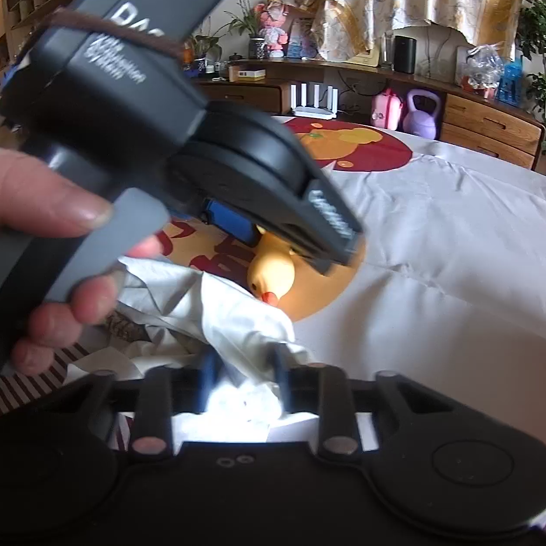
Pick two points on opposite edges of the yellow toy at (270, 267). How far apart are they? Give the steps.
Real span ≈ 2.7 cm
Opposite edges: (250, 262), (295, 274)
Span in the image = √((295 - 250)² + (274 - 262)²) = 47 px
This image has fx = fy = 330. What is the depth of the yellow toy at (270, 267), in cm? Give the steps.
Depth = focal length · real span / span in the image = 330 · 2.7 / 47 = 19.0 cm
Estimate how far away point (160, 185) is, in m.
0.096
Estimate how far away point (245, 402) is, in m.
0.131
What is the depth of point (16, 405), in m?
0.143
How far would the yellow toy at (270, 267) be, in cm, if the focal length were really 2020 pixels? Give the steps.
Depth = focal length · real span / span in the image = 2020 · 2.7 / 47 = 116.0 cm
